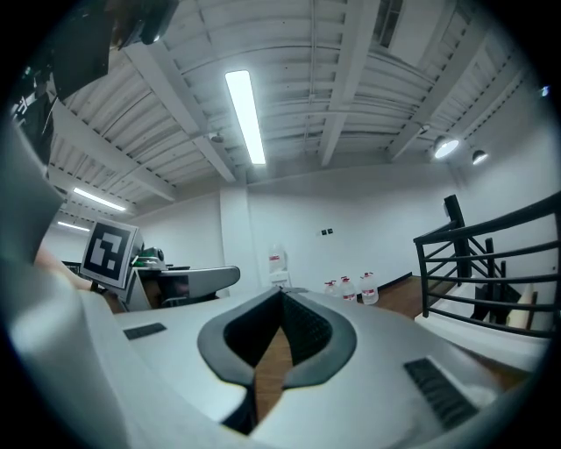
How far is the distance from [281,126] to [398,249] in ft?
10.415

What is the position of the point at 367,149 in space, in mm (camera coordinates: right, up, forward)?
(2003, 1667, 2520)

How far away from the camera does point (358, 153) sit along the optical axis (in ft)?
8.567

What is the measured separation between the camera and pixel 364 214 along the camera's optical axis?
2353 mm

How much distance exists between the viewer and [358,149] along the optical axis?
8.252 ft

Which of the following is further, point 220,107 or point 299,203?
point 299,203

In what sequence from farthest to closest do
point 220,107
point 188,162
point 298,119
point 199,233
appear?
point 199,233
point 188,162
point 298,119
point 220,107

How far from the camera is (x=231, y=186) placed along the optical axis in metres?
2.485

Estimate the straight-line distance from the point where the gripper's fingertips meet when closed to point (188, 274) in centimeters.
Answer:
10.2

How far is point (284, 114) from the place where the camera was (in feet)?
4.286

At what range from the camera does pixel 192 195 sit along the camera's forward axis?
2.639m

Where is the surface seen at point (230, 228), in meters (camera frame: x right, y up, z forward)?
(-0.926, -0.130, 2.289)

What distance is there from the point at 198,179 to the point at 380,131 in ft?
13.333

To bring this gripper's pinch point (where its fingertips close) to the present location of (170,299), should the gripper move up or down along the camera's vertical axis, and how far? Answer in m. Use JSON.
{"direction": "down", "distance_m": 0.036}

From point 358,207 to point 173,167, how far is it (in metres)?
3.761

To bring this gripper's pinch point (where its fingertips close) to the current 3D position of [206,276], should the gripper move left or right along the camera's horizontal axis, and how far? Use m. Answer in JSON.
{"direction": "left", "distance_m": 0.085}

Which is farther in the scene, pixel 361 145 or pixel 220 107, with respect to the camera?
pixel 361 145

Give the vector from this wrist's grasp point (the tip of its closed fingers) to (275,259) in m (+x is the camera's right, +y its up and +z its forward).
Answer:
(-0.084, -0.552, 1.947)

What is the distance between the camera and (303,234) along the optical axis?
2.352 m

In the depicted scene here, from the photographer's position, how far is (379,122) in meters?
1.770

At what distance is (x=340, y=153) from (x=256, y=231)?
247.4 cm

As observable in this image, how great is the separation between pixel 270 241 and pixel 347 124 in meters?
2.526

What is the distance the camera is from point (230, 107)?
134.5cm

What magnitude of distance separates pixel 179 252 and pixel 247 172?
2.269 metres

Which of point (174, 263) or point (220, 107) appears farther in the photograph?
point (174, 263)

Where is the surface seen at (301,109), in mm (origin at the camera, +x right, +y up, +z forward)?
(297, 1618, 1554)

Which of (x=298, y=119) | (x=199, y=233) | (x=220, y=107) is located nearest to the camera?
(x=220, y=107)
